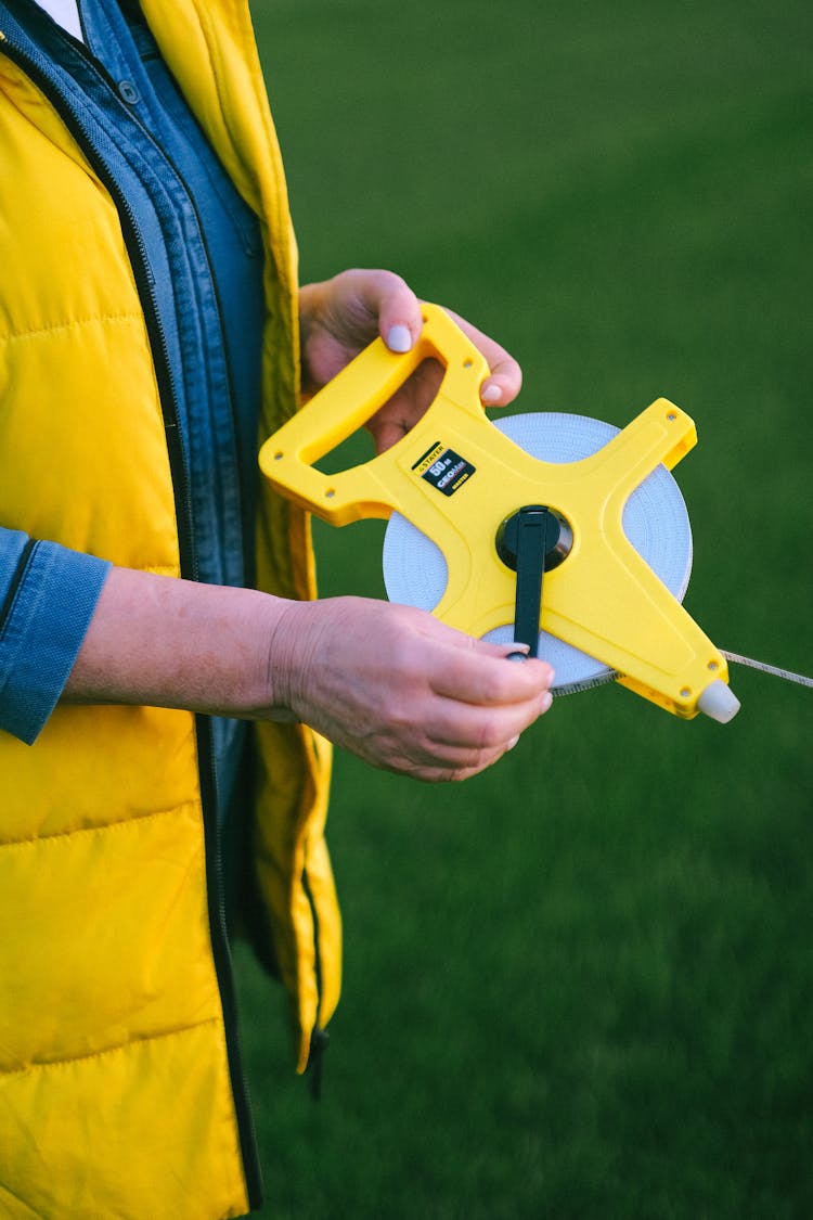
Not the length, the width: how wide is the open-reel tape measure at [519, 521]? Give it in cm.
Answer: 15.4 cm
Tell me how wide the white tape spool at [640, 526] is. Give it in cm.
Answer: 15.8 cm
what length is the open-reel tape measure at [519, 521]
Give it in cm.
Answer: 26.4 cm
